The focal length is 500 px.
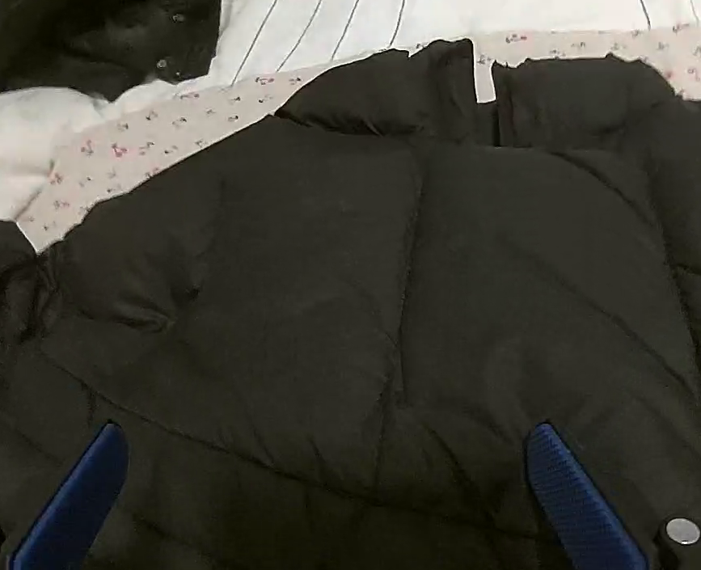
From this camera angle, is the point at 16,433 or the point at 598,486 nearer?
the point at 598,486

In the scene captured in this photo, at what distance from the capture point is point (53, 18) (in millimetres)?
440

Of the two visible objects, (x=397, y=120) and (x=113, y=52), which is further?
(x=113, y=52)

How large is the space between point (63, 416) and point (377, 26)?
448 mm

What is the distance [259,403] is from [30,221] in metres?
0.329

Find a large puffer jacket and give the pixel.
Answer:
(407, 276)

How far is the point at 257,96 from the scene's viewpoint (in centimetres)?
42.8

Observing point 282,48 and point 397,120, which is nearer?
point 397,120

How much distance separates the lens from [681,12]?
0.330m

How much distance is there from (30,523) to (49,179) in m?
0.450

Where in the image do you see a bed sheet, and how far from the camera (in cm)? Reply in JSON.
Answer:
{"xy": [133, 153], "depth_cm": 41.9}

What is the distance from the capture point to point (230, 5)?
0.535m

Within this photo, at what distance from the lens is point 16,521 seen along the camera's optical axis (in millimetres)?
67

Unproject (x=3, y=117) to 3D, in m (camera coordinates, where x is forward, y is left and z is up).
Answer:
(0.421, 0.370, 0.181)

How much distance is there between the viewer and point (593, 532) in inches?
3.06

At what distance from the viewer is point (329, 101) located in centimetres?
29.8

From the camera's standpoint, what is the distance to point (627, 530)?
0.069 meters

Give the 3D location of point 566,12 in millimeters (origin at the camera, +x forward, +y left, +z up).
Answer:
(379, -201, 248)

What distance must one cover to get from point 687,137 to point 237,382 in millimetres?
232
